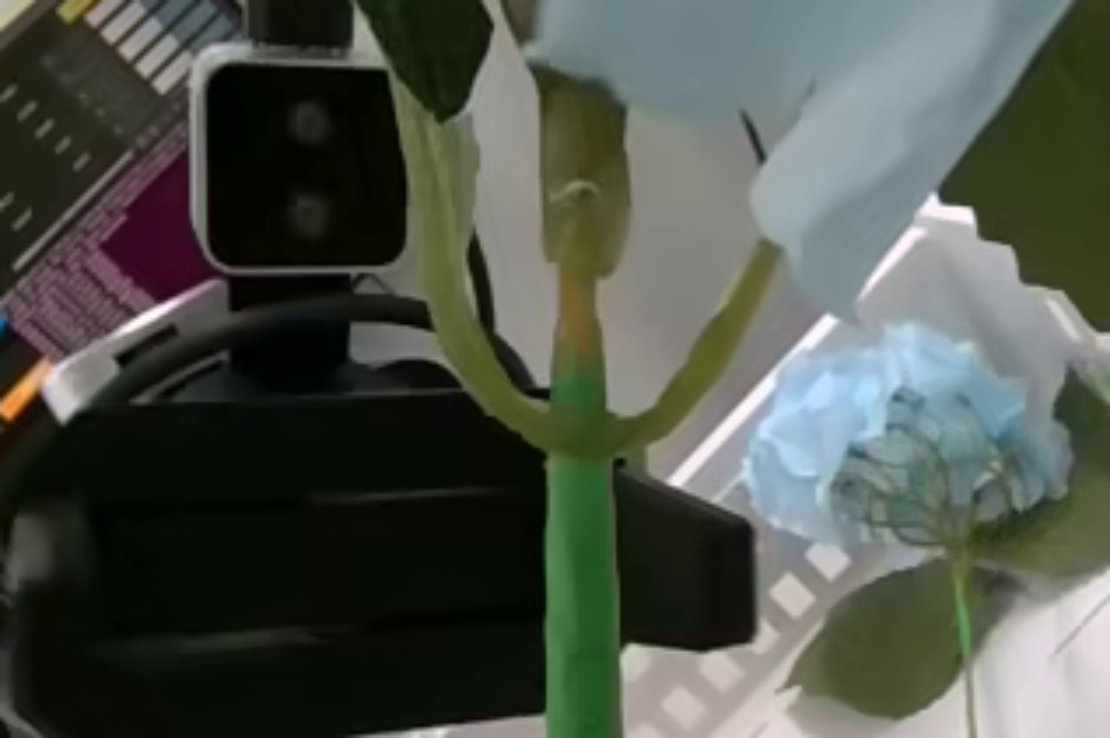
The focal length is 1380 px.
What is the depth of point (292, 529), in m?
0.223
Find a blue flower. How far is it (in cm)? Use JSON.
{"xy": [908, 435], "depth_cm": 59.3}
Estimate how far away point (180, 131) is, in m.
1.877
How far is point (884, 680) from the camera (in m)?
0.601
